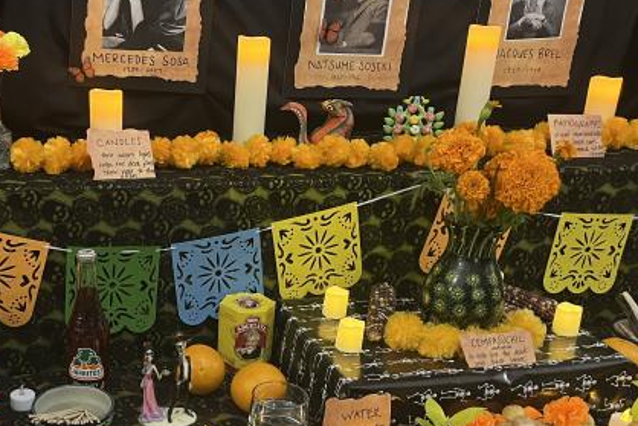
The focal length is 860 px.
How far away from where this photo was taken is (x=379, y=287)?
163 cm

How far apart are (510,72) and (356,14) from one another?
43 centimetres

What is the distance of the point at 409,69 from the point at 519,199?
634 millimetres

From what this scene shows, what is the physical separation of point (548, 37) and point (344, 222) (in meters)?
0.74

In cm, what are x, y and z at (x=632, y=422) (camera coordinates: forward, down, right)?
(136, 33, 49)

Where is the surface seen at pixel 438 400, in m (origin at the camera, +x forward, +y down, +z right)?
(1.45, 0.32, 0.20)

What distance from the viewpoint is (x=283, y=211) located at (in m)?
1.65

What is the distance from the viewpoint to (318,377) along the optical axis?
4.89 ft

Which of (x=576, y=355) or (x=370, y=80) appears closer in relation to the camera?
(x=576, y=355)

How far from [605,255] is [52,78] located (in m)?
1.24

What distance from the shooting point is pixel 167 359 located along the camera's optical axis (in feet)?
5.44

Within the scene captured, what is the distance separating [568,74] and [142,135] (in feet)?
3.57

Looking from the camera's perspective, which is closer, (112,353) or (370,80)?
(112,353)

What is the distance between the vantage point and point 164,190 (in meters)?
1.53

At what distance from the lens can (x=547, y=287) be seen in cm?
191

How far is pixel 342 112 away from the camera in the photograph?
5.76 ft

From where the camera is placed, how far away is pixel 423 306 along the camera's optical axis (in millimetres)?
1595

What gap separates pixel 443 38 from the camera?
6.42ft

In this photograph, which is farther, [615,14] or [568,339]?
[615,14]

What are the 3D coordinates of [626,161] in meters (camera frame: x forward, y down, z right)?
(1.91, -0.11, 0.67)

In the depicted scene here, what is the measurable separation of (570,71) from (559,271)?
52cm
